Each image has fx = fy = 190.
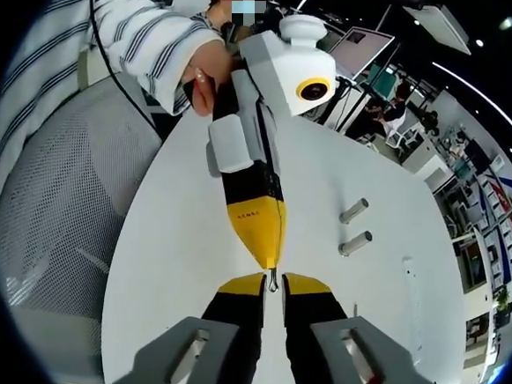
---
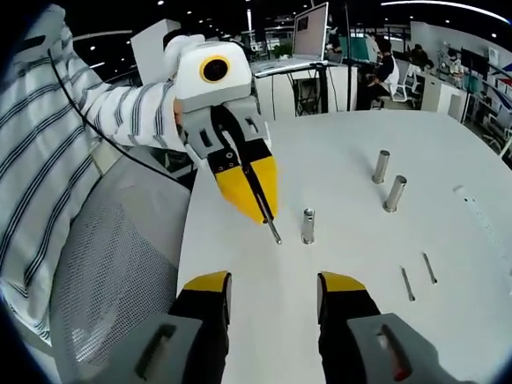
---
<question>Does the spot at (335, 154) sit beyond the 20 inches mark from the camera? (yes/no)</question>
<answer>No</answer>
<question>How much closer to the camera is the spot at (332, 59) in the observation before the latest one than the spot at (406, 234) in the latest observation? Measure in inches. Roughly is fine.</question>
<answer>5 inches</answer>
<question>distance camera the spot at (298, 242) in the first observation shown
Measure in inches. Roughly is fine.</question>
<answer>11 inches</answer>
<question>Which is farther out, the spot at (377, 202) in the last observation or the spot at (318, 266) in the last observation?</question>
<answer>The spot at (377, 202) in the last observation</answer>
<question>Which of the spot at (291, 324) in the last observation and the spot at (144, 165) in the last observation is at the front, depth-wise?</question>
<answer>The spot at (291, 324) in the last observation</answer>
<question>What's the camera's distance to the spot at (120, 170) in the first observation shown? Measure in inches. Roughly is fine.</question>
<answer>10 inches</answer>
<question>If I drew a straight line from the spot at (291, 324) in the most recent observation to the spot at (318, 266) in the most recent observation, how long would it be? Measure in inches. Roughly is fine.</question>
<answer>3 inches</answer>
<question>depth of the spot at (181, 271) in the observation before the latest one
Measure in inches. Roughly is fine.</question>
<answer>8 inches</answer>
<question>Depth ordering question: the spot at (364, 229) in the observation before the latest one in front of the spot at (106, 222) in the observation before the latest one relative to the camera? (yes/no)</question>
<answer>No</answer>
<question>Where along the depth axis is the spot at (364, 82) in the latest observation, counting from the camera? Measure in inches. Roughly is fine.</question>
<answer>69 inches</answer>
